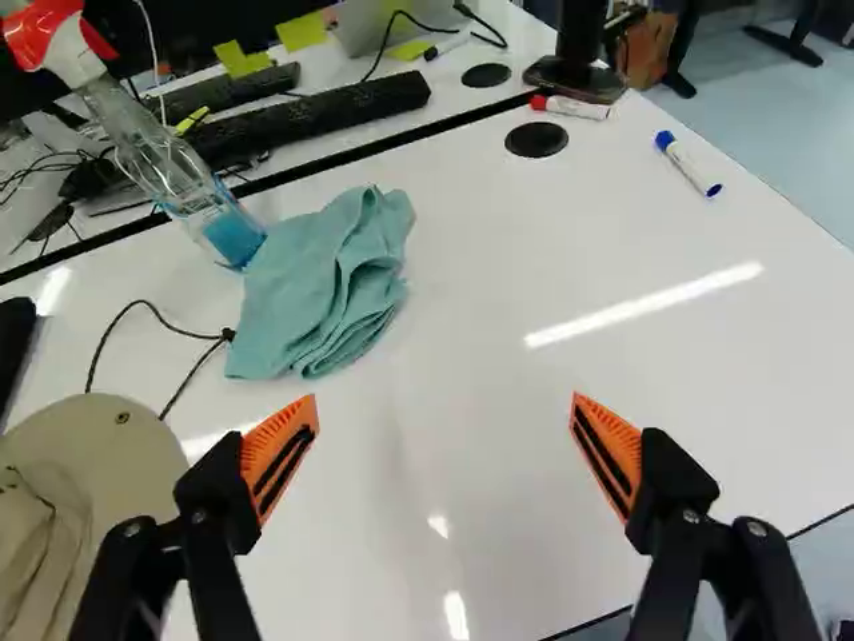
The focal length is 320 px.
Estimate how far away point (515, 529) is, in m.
0.232
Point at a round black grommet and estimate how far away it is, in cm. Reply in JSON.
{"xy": [537, 140], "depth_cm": 46.3}
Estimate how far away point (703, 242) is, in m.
0.336
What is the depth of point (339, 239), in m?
0.357
